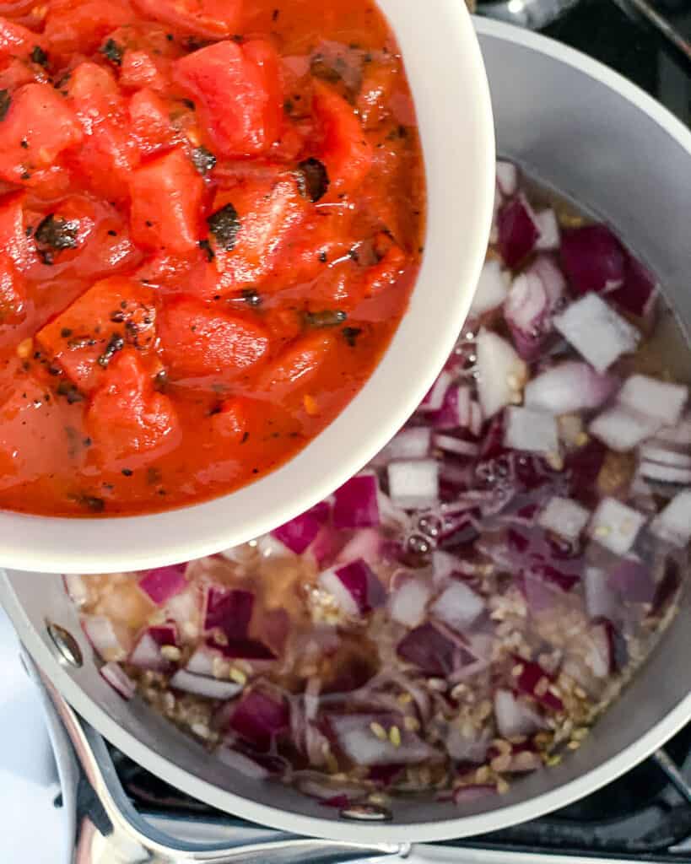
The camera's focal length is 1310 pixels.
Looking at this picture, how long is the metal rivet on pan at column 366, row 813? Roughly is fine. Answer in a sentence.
The object referred to as the metal rivet on pan at column 366, row 813 is roughly 14 mm long.

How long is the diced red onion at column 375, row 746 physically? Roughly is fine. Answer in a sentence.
End to end, the diced red onion at column 375, row 746 spans about 31 mm.

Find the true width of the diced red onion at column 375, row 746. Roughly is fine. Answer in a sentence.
The real-world width of the diced red onion at column 375, row 746 is close to 15 mm.

